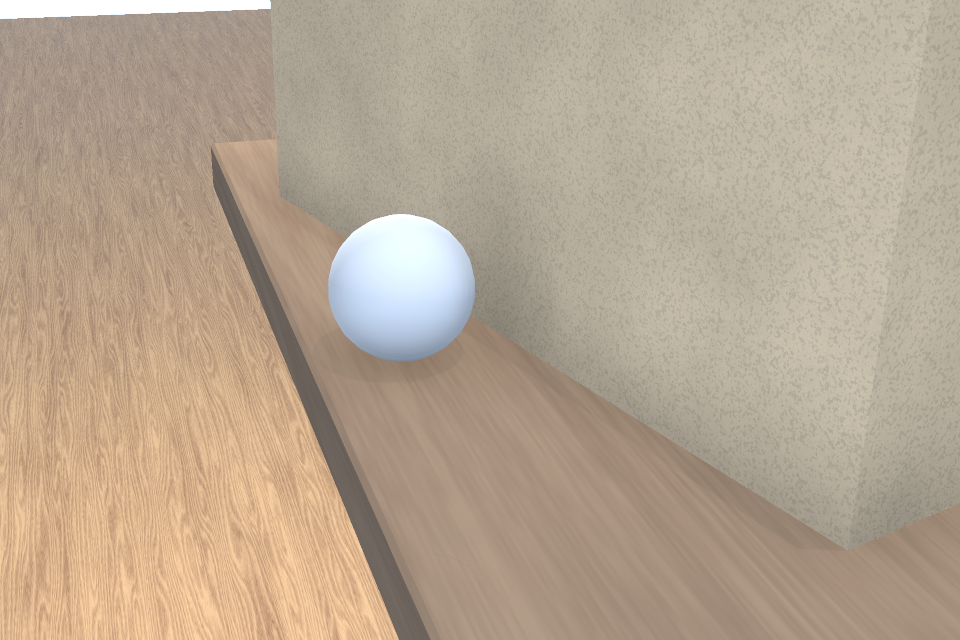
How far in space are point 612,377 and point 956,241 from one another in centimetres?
14.4

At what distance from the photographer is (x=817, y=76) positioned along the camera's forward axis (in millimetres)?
358

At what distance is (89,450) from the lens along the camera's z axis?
5.851 ft

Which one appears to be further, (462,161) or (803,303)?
(462,161)

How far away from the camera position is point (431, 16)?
1.718 feet

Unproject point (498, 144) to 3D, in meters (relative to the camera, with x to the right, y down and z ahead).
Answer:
(0.007, -0.068, 0.501)

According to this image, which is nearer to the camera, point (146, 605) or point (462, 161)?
point (462, 161)

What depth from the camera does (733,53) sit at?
384 millimetres

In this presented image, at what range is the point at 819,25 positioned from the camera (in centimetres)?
35.4

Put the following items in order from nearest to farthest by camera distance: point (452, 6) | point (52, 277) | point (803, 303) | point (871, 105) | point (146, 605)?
point (871, 105), point (803, 303), point (452, 6), point (146, 605), point (52, 277)

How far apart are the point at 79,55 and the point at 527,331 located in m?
3.96

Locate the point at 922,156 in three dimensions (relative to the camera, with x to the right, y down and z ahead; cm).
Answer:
(11.7, -4.3, 34.1)

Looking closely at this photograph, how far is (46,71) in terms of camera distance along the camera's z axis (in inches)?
154.77

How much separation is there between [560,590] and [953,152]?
0.16 meters

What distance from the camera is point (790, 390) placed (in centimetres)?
39.2

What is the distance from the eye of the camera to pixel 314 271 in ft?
1.94

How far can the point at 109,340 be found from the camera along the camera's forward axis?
83.52 inches

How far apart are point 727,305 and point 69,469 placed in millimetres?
1483

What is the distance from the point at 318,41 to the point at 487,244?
15.9 centimetres

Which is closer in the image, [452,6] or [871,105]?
[871,105]

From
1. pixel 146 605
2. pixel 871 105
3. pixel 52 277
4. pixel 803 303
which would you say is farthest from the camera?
pixel 52 277

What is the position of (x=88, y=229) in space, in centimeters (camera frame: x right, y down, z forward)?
(-79.7, -18.4, 261.9)

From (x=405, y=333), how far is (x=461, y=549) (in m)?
0.11
